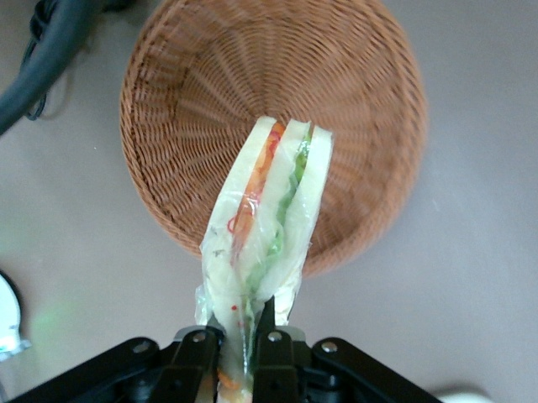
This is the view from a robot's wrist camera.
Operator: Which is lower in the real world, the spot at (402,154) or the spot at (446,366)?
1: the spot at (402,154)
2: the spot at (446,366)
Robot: 2
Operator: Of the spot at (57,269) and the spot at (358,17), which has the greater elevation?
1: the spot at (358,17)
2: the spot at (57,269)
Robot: 1
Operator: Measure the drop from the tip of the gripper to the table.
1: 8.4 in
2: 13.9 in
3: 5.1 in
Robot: 1
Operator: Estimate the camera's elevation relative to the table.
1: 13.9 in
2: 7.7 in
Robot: 1
